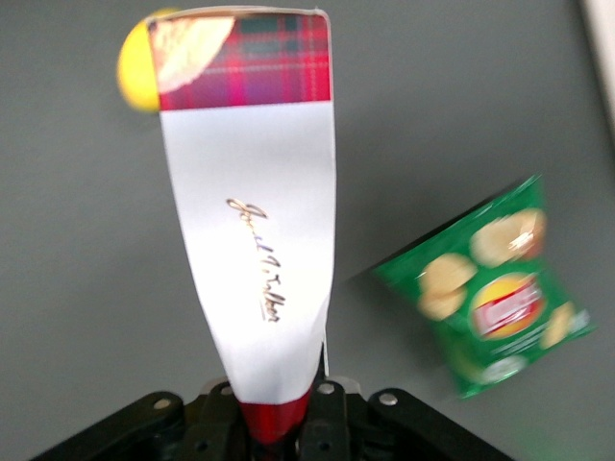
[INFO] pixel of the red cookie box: 252,230
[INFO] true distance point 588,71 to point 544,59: 48 mm
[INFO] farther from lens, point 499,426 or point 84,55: point 499,426
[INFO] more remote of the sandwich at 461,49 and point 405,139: no sandwich visible
